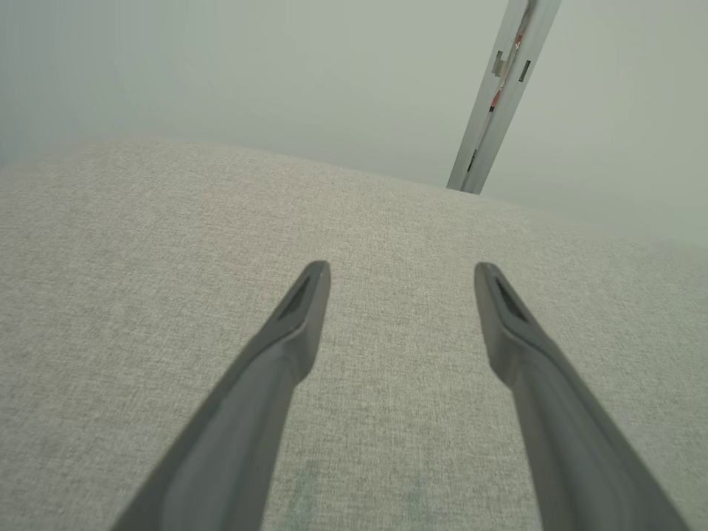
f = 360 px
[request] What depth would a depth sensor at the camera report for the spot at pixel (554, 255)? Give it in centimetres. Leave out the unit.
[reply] 32.0
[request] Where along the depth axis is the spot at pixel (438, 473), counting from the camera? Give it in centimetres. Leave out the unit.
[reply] 16.7
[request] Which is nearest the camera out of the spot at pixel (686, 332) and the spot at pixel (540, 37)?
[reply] spot at pixel (686, 332)
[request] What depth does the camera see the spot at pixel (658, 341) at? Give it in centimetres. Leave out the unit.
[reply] 24.9
